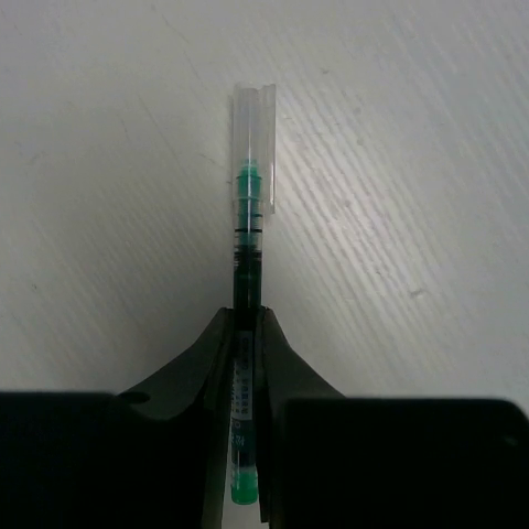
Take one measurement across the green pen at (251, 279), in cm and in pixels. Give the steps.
Real span ≈ 15.3 cm
Opposite edges: (248, 503), (254, 88)
Span in pixels = √((254 - 248)² + (503 - 88)²) = 415 px
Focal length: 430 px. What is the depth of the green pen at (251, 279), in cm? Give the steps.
Distance from the camera = focal length · real span / span in pixels = 430 · 15.3 / 415 = 15.9 cm
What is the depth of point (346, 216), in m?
0.161
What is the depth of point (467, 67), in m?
0.157
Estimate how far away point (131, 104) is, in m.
0.157
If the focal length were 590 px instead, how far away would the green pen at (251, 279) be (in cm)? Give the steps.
Distance from the camera = focal length · real span / span in pixels = 590 · 15.3 / 415 = 21.8 cm
